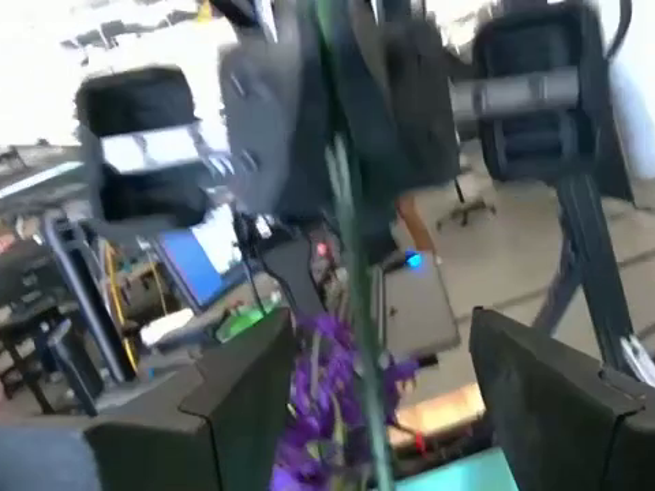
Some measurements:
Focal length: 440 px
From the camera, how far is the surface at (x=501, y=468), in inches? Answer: I'd estimate 21.0 inches.
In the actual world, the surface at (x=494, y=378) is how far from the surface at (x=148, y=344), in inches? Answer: ~48.7 inches
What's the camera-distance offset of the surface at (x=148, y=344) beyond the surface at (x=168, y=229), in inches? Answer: That's about 40.7 inches.
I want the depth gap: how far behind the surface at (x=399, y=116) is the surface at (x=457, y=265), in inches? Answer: 141.2 inches, approximately.
